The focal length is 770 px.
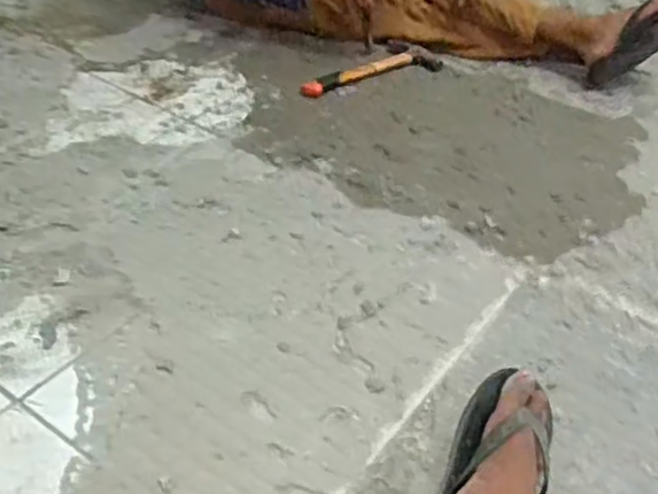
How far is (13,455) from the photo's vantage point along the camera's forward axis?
2.726ft

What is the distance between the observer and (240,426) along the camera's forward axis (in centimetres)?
88.6

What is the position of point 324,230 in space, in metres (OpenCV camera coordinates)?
(-0.007, -0.025, 1.178)

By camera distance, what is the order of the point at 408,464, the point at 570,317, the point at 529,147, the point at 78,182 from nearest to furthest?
the point at 408,464, the point at 570,317, the point at 78,182, the point at 529,147

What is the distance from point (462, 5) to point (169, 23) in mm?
631

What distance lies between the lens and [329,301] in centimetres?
105.6

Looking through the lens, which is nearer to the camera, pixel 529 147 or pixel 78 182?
pixel 78 182

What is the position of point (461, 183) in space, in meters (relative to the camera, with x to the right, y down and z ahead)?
(0.223, -0.108, 1.311)

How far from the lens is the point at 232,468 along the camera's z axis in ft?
2.75

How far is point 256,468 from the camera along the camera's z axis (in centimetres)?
84.3

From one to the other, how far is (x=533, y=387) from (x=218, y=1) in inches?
46.76

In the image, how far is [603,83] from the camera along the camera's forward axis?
5.227ft

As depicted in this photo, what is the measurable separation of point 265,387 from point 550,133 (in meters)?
0.81

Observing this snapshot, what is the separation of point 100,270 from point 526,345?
0.59m

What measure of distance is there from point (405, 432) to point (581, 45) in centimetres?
103.7

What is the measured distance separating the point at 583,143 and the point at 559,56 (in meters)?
0.29

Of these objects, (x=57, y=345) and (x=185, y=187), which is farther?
(x=185, y=187)

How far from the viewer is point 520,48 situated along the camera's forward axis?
1643mm

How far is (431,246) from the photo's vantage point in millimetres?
1162

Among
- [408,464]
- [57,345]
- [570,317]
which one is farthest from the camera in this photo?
[570,317]

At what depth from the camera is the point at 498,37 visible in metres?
1.64

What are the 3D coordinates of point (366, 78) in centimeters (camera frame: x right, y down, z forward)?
(7.6, -33.9, 155.9)

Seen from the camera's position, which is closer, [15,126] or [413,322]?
[413,322]
